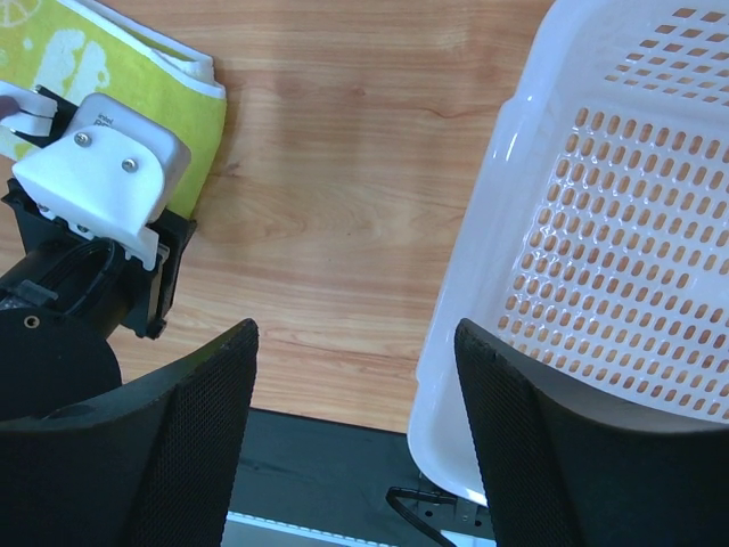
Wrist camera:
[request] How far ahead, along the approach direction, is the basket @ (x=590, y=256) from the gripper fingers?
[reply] 11.6 centimeters.
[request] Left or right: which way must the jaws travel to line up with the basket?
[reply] Right.
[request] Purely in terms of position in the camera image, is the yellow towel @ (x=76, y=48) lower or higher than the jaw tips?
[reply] Higher.
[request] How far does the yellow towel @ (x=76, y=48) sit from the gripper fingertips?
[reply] 31.2 centimeters.
